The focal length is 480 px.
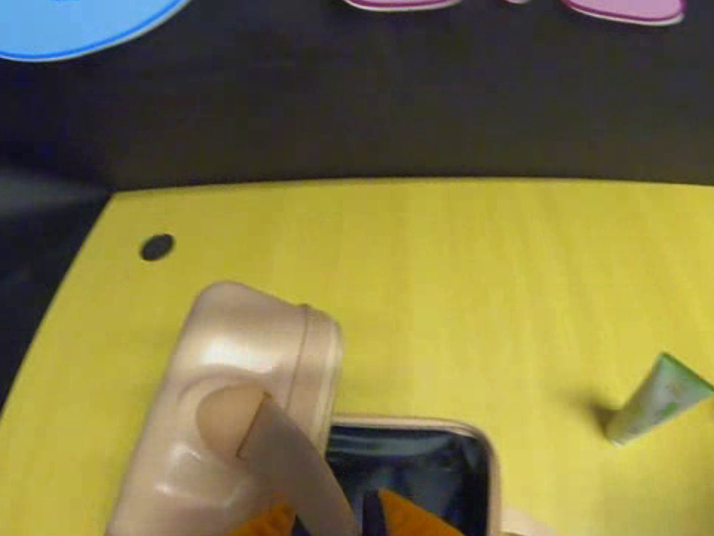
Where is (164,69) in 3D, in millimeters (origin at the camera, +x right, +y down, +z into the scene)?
(-207, -247, 444)

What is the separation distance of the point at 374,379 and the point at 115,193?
1.710 feet

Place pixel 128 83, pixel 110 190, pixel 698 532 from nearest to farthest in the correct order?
pixel 698 532, pixel 128 83, pixel 110 190

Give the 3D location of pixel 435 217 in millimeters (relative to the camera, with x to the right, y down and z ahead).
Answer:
(102, -74, 604)

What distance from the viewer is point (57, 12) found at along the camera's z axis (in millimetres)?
336

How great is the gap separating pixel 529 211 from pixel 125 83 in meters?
0.534

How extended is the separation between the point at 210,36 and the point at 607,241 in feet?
1.801

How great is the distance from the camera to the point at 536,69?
17.43 inches

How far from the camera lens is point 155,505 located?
0.462 feet

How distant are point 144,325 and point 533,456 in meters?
0.458

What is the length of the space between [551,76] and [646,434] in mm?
440

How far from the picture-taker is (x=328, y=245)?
1.912ft

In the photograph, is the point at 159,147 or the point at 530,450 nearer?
the point at 530,450

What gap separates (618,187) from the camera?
2.048ft

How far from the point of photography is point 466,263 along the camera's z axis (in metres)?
0.552

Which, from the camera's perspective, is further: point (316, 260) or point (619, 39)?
point (316, 260)

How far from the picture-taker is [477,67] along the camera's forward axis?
0.449 m

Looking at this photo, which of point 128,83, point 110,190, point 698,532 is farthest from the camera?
point 110,190

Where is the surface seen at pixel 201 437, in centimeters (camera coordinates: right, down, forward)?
(-5.8, 7.2, 16.0)

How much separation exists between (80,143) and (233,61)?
10.30 inches

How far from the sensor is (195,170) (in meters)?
0.609

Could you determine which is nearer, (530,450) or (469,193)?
(530,450)

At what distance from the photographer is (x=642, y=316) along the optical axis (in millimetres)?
486
